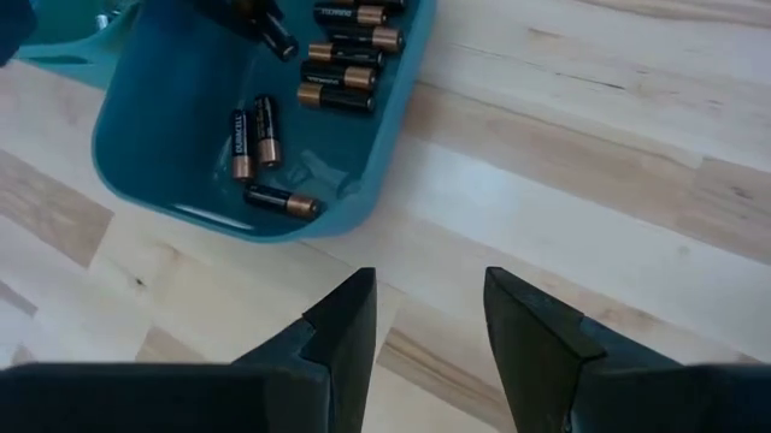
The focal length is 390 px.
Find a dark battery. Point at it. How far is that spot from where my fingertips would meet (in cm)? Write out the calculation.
Where the fingertips would meet: at (428, 288), depth ≈ 10.9 cm
Dark battery: at (343, 54), depth ≈ 24.5 cm
Forward = object depth - fingertip depth = 24.5 - 10.9 = 13.6 cm
Right of the fingertips ≈ -4.0 cm
Down from the fingertips ≈ -12.4 cm
Distance = √(forward² + right² + down²) = √(13.6² + (-4.0)² + (-12.4)²) = 18.8 cm
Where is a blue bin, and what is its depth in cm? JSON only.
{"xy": [194, 71], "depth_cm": 24.3}
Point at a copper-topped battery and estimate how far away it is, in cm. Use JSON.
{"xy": [328, 73], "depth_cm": 24.7}
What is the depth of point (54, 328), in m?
0.29
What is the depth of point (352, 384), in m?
0.07
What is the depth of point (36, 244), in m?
0.30
